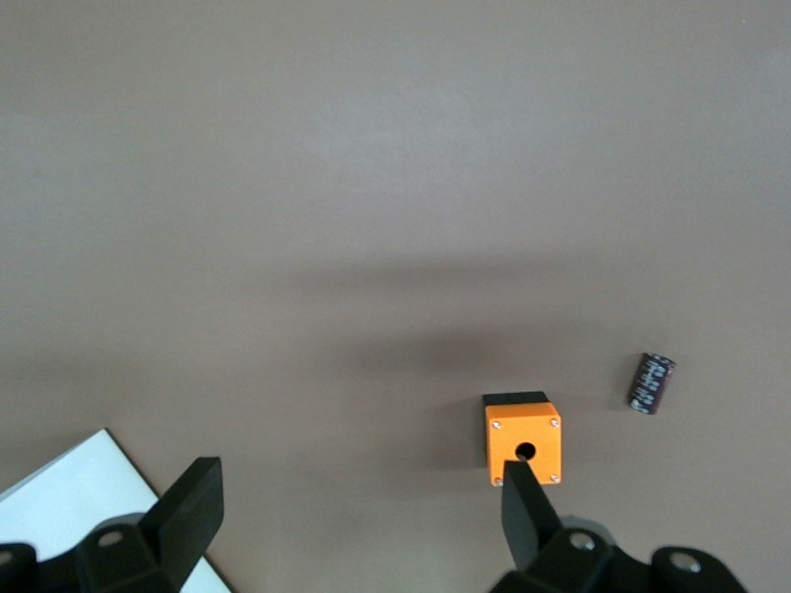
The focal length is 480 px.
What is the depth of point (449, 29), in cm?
46.1
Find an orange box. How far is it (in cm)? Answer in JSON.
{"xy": [523, 420], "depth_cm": 48.4}
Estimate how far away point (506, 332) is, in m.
0.527
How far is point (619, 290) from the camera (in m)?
0.511
